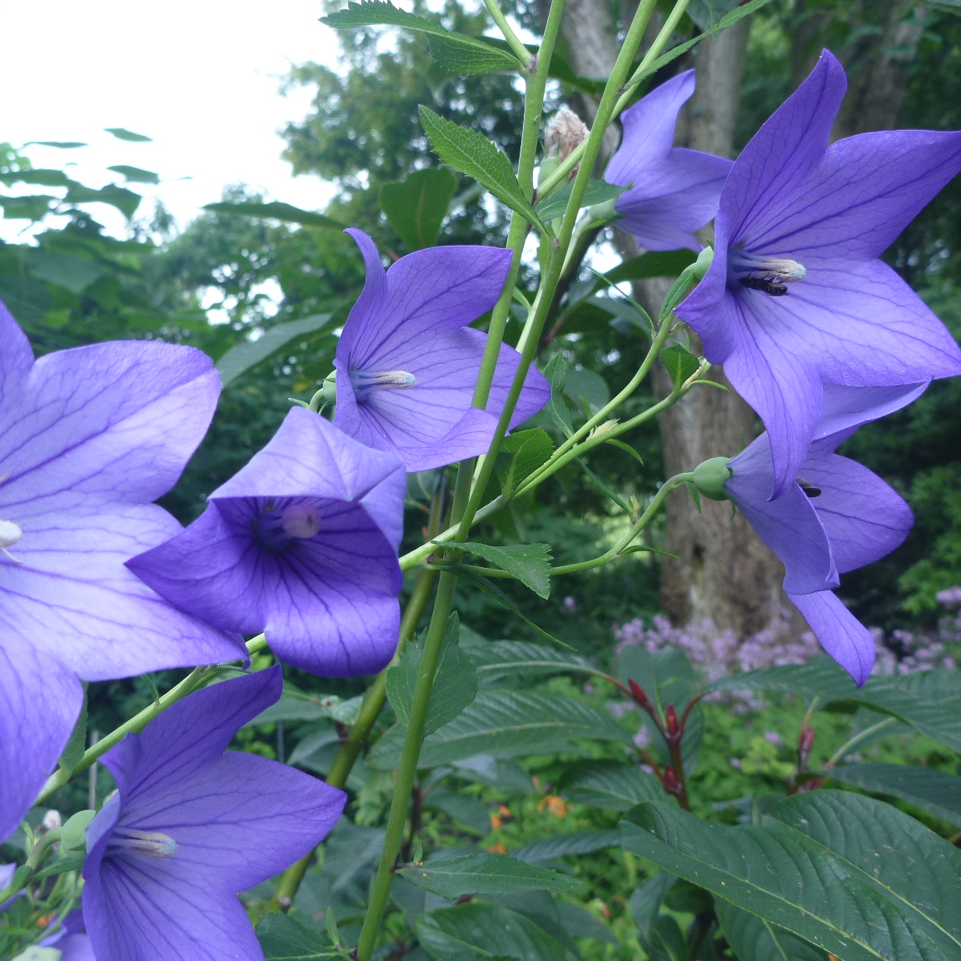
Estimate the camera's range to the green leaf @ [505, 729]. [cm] 32.7 cm
